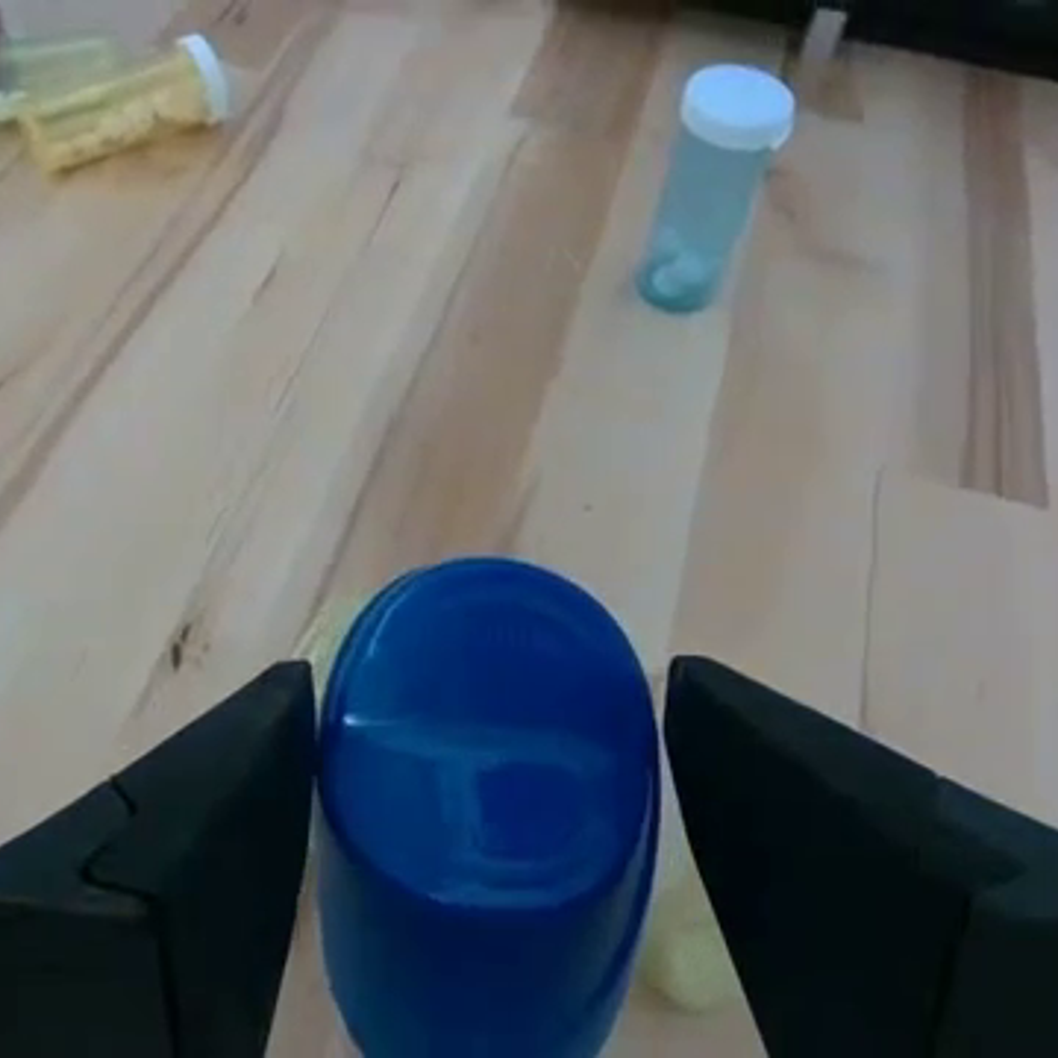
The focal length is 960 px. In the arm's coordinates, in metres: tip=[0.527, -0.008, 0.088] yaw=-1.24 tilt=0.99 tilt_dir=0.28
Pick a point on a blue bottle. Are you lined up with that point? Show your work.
Blue bottle: pixel (486, 771)
Spot straight below the gripper: (491, 703)
Error right in the image ≈ -0.002 m
Error up in the image ≈ -0.011 m
Image right, in the arm's axes = (cos(yaw), sin(yaw)) = (cos(-1.24), sin(-1.24)) = (0.325, -0.946)
Image up, in the arm's axes = (-sin(yaw), cos(yaw)) = (0.946, 0.325)
Move = error right * image right + error up * image up = -0.002 * (0.325, -0.946) + (-0.011) * (0.946, 0.325) = (-0.011, -0.002) m
Target = tip + move = (0.527, -0.008) + (-0.011, -0.002) = (0.516, -0.010) m
Length of the move = sqrt((-0.011)^2 + (-0.002)^2) = 0.011 m
Lined up (within 0.02 m)? 0.011 < 0.02, so yes
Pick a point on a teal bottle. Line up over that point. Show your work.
Teal bottle: pixel (703, 192)
Spot straight below the gripper: (491, 703)
Error right in the image ≈ 0.070 m
Error up in the image ≈ 0.168 m
Image right, in the arm's axes = (cos(yaw), sin(yaw)) = (cos(-1.24), sin(-1.24)) = (0.325, -0.946)
Image up, in the arm's axes = (-sin(yaw), cos(yaw)) = (0.946, 0.325)
Move = error right * image right + error up * image up = 0.070 * (0.325, -0.946) + 0.168 * (0.946, 0.325) = (0.182, -0.012) m
Target = tip + move = (0.527, -0.008) + (0.182, -0.012) = (0.709, -0.020) m
Length of the move = sqrt(0.182^2 + (-0.012)^2) = 0.182 m
Lined up to begin with (within 0.02 m)? 0.182 >= 0.02, so no
